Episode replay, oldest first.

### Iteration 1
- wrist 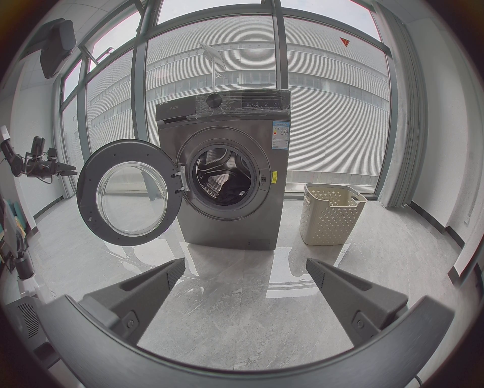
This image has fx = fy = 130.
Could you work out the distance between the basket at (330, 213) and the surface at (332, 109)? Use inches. 40.3 inches
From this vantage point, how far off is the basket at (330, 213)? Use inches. 25.8 inches
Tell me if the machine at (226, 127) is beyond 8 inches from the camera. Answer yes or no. yes
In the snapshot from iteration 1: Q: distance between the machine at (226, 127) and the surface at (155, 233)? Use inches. 22.1 inches

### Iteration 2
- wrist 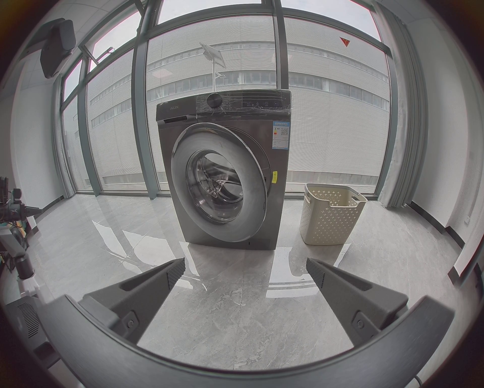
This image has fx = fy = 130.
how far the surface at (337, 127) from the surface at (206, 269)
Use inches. 63.0 inches
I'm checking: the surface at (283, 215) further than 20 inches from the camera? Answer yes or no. yes
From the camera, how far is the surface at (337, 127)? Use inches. 40.6 inches
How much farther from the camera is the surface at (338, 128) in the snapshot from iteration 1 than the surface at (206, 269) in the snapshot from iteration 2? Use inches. 15.2 inches
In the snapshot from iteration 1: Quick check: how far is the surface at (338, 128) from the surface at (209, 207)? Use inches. 54.2 inches
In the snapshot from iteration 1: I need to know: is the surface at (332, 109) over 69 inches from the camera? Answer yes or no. no
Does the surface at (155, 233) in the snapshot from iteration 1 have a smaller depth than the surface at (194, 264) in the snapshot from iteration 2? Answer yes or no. yes
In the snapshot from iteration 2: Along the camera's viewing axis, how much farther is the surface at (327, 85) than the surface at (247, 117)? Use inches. 15.7 inches
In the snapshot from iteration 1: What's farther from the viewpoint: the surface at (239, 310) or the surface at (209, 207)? the surface at (209, 207)
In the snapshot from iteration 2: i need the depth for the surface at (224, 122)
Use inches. 18.6 inches
